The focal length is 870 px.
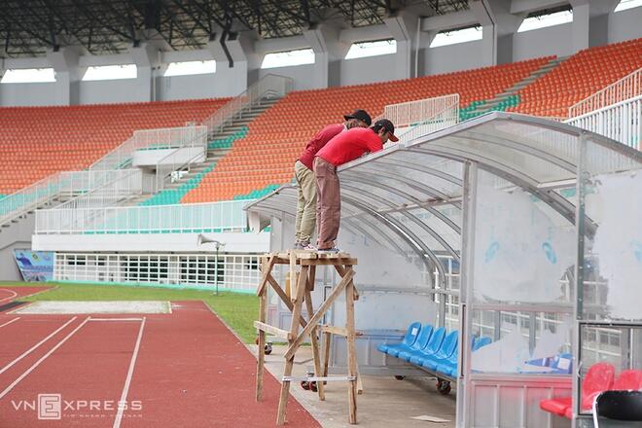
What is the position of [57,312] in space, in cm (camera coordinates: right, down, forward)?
(-684, 257, 2275)

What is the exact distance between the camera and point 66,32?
5462 centimetres

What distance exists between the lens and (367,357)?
1232cm

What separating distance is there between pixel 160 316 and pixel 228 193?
17.4 m

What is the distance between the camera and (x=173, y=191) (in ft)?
140

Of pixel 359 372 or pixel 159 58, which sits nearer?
pixel 359 372

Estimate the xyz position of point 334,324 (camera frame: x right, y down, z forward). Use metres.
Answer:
(0.19, 1.61, 12.77)

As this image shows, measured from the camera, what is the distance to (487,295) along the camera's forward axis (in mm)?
7727

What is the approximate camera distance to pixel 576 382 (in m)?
6.80

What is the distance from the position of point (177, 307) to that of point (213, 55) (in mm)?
31128

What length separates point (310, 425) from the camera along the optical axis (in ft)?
29.5

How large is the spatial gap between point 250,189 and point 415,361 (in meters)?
27.9

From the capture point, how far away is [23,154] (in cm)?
4925

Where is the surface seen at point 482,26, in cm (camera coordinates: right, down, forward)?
(805, -930, 4347)

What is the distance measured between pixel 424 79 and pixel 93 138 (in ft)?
64.3

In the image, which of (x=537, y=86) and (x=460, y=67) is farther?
(x=460, y=67)

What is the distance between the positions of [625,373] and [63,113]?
5114cm

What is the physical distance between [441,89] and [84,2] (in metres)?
23.2

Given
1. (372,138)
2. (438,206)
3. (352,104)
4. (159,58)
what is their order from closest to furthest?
(372,138) → (438,206) → (352,104) → (159,58)

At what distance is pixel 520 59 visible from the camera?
42.9 m

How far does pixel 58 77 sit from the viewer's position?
5656 cm

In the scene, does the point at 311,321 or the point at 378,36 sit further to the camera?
the point at 378,36

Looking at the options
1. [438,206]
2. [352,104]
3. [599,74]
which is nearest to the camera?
[438,206]
